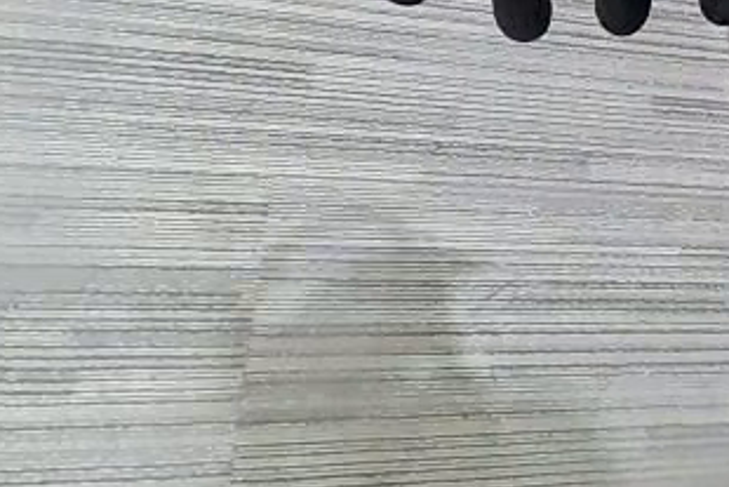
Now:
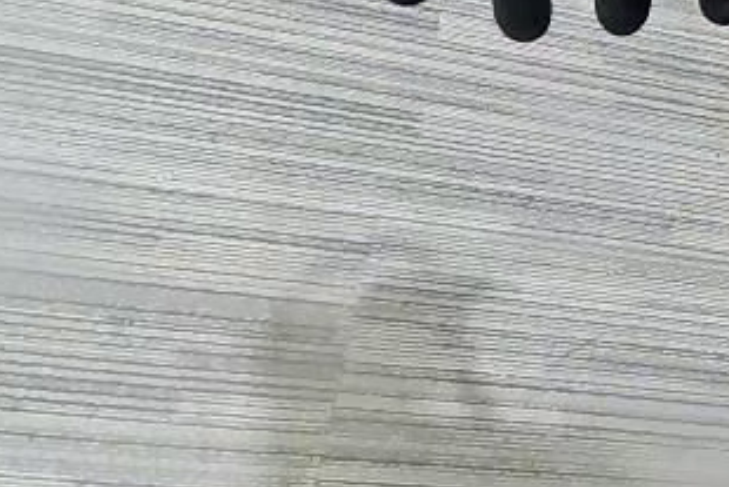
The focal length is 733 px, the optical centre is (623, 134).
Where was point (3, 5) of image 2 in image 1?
out of view
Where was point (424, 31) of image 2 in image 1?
out of view
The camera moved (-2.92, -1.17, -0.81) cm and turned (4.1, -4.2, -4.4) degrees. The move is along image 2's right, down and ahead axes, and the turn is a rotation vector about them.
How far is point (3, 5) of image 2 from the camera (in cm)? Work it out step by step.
In image 1: out of view, so can't triangulate
Depth by eye ≈ 54.0 cm
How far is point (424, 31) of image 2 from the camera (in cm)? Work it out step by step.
In image 1: out of view, so can't triangulate
Depth by eye ≈ 60.4 cm
